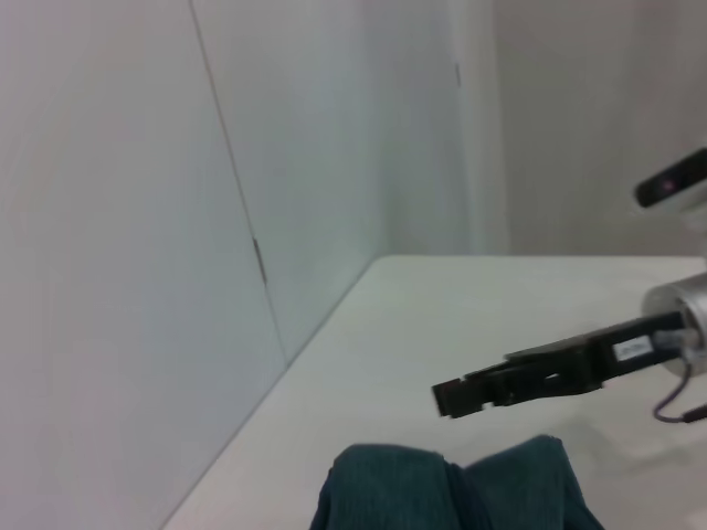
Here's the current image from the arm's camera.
Which of the surface at (568, 102) and the surface at (92, 404) is at the greater distance from the camera?

surface at (568, 102)

What's the distance from my viewpoint to the surface at (140, 60) in centimetres? Digits only.

45.8

The small white label near (632, 349) — depth in centimetres? Digits only.

37.8

Tell me the distance from the viewpoint to the surface at (571, 195). In centimetres, please. Digits only.

140.7

Compute the norm of the vector from the surface at (495, 39) to the surface at (685, 326). In centimetres, please. Digits only.

105.7

